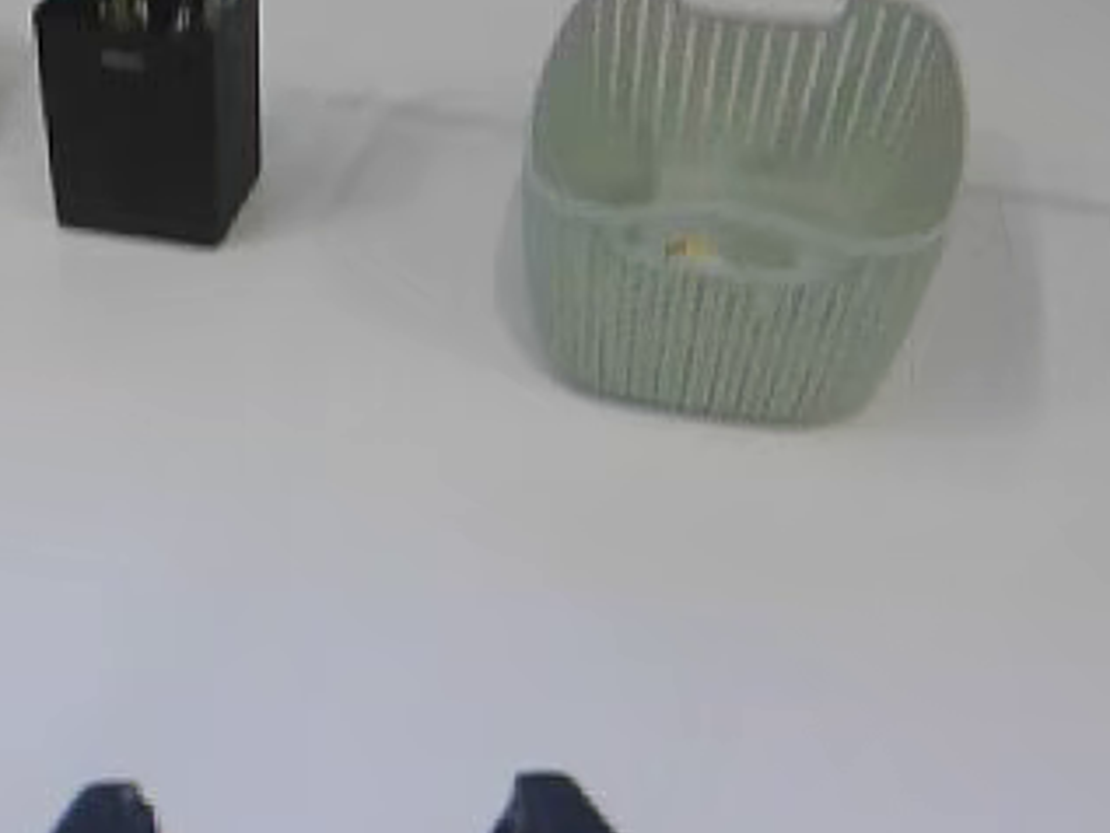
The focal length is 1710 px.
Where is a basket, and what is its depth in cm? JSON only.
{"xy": [740, 176], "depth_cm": 76.1}
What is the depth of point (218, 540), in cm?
58.9
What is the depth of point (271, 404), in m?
0.646
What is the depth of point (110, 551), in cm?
58.5
